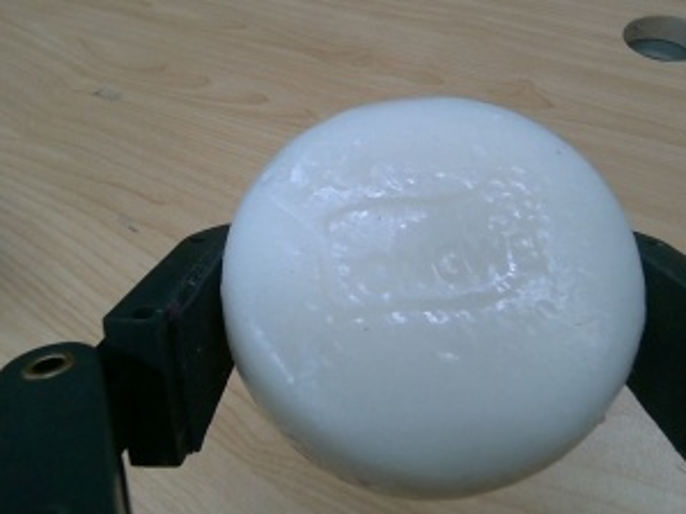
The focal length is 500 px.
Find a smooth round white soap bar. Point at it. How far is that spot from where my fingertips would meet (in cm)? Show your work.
Where the fingertips would meet: at (414, 276), depth ≈ 11.2 cm
Smooth round white soap bar: at (432, 285), depth ≈ 7.3 cm
Ahead = object depth - fingertip depth = 7.3 - 11.2 = -3.9 cm
Right of the fingertips ≈ -0.1 cm
Down from the fingertips ≈ -0.2 cm
Total distance = sqrt(ahead^2 + right^2 + down^2) = sqrt((-3.9)^2 + (-0.1)^2 + (-0.2)^2) = 3.9 cm
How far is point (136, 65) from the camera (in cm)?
35.9
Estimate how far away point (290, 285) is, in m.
0.07
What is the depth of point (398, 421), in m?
0.07
